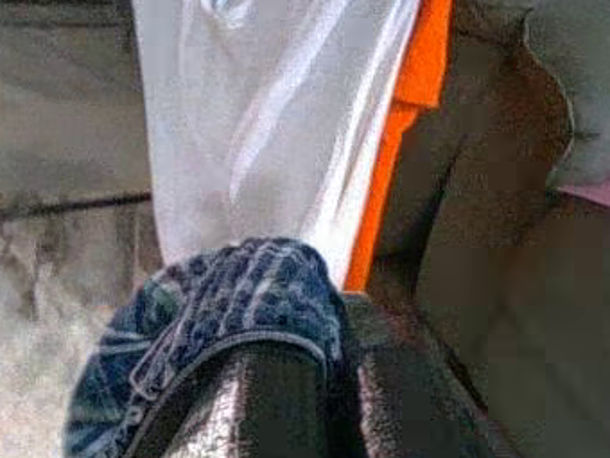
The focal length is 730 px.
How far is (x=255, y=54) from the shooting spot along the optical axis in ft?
2.392

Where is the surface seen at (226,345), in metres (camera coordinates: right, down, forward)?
(-0.008, 0.012, 0.073)

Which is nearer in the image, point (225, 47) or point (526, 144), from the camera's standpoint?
point (225, 47)

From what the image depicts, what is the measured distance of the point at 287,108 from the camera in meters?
0.718

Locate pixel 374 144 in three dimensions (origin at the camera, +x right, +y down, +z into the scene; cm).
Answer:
(6.1, -7.4, 66.6)

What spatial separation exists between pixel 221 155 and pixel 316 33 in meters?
0.189

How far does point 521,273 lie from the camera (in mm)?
974

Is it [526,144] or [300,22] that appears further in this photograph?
[526,144]

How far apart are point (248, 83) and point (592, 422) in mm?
589

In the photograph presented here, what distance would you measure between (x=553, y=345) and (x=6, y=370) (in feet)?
2.358

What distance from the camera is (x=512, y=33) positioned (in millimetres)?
967

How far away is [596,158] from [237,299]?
86.0 centimetres

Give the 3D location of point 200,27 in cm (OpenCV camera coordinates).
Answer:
(-10.9, -20.7, 76.9)

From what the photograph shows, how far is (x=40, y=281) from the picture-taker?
3.575ft

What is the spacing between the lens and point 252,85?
742 millimetres

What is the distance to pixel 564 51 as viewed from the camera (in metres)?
0.899

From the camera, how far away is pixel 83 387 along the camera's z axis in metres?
0.128

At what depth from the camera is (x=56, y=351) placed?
0.999 meters

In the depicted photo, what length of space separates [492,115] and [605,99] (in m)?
0.184

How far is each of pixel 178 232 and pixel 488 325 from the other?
465 millimetres
